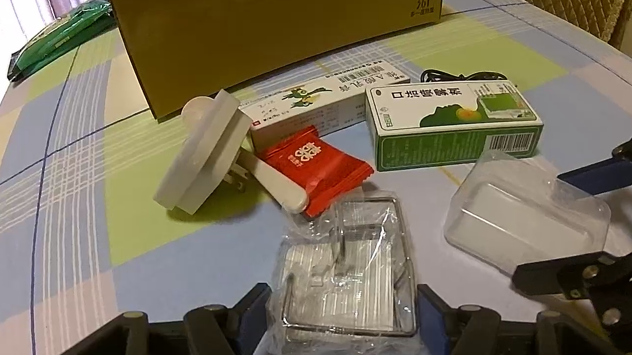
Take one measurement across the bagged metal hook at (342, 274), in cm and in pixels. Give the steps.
Real size ≈ 6.0 cm
Endpoints: (271, 278), (414, 271)
Size in pixels = √((414 − 271)² + (278 − 271)²) = 143 px
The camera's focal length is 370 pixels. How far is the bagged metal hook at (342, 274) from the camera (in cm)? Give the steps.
Distance from the camera = focal length × real size / size in pixels = 370 × 6.0 / 143 = 15.5 cm
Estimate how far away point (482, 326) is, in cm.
8.8
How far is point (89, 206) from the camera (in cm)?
22.8
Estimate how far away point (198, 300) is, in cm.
18.0
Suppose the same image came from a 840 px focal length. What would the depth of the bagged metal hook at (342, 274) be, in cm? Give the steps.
Distance from the camera = focal length × real size / size in pixels = 840 × 6.0 / 143 = 35.2 cm
